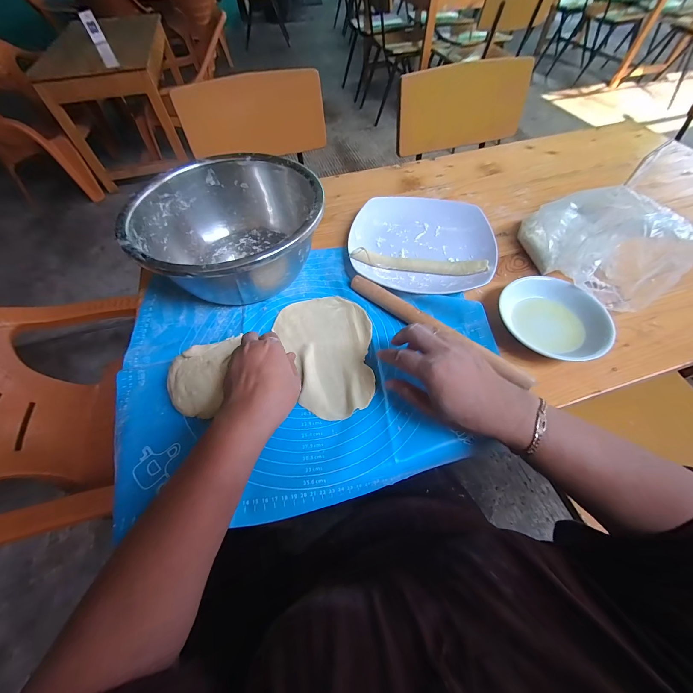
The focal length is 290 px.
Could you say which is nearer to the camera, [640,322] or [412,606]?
[412,606]

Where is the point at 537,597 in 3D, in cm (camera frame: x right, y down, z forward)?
(13.9, 18.3, 21.3)

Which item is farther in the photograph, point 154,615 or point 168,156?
point 168,156

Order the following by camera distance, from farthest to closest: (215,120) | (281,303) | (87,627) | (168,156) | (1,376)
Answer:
(168,156) → (215,120) → (1,376) → (281,303) → (87,627)

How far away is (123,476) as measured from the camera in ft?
1.035

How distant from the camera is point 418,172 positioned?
63.3 cm

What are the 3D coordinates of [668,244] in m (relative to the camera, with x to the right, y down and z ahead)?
(0.426, -0.136, 0.388)

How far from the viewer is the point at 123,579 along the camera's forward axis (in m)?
0.206

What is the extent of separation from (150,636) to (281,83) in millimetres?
1111

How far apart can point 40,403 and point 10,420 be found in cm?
6.0

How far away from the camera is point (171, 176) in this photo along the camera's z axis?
0.445m

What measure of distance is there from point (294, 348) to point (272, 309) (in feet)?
0.259

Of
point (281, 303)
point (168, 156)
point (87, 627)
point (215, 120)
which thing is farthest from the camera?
point (168, 156)

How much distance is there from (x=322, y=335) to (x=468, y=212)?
35.0 cm

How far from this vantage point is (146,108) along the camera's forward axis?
158.8cm

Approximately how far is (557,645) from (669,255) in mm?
473

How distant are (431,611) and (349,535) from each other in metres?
0.167

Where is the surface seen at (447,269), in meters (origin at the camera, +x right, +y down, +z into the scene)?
(0.156, -0.118, 0.449)

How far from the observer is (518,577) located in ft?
0.755

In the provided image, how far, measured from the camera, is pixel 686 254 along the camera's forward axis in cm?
37.1

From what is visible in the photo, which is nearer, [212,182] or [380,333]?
[380,333]

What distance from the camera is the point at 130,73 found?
1444 mm

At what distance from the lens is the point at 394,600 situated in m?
0.236
